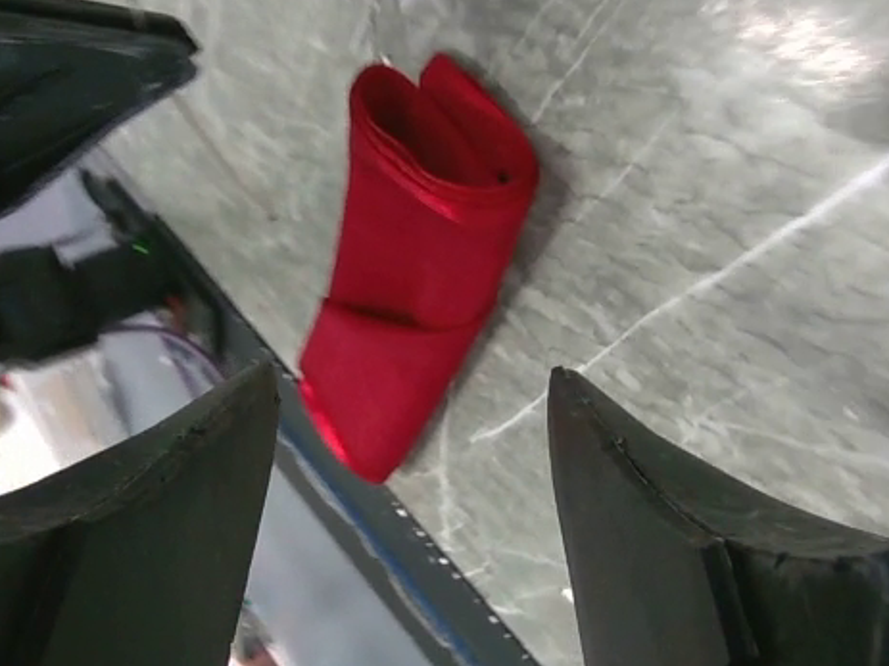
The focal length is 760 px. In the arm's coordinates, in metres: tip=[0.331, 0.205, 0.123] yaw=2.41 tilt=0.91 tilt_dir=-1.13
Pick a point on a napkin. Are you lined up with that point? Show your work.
Napkin: pixel (417, 248)
Going straight down, the gripper lands at: (720, 224)
Error right in the picture ~ -0.114 m
Error up in the picture ~ -0.048 m
Picture right, in the arm's axes = (cos(yaw), sin(yaw)) = (cos(2.41), sin(2.41)) = (-0.744, 0.668)
Picture up, in the arm's axes = (-sin(yaw), cos(yaw)) = (-0.668, -0.744)
Move = error right * picture right + error up * picture up = -0.114 * (-0.744, 0.668) + (-0.048) * (-0.668, -0.744) = (0.117, -0.040) m
Target = tip + move = (0.331, 0.205) + (0.117, -0.040) = (0.448, 0.165) m
Distance to move = sqrt(0.117**2 + (-0.040)**2) = 0.124 m
Lined up (within 0.02 m)? 0.124 >= 0.02, so no
